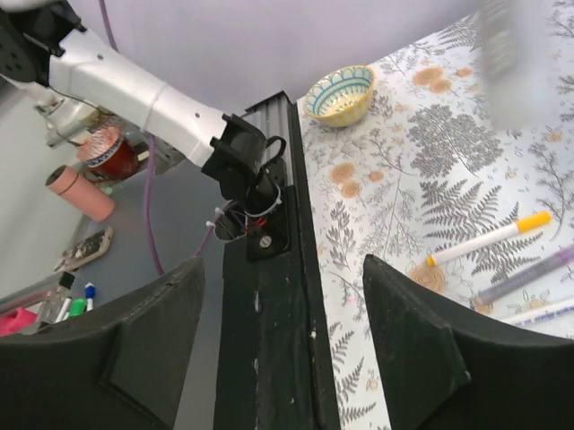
how far is pixel (288, 186) from pixel (16, 282) in real life
I need it in centimeters.
around 193 centimetres
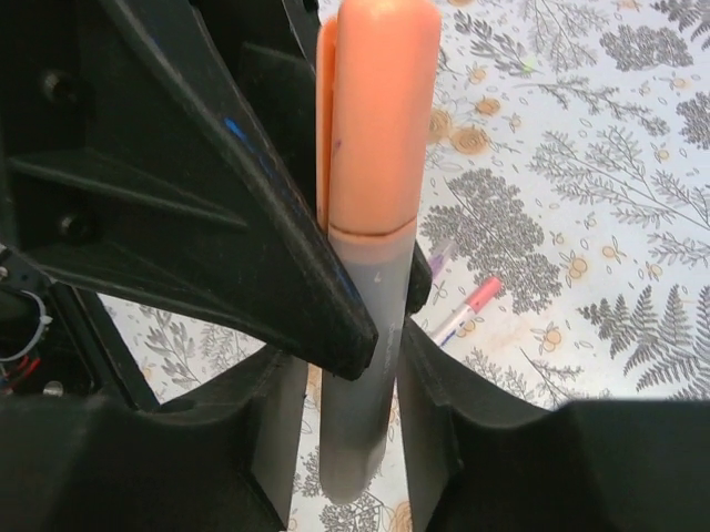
how far is pixel (546, 338) from pixel (657, 355) in real life
I need it in centimeters.
around 7 centimetres
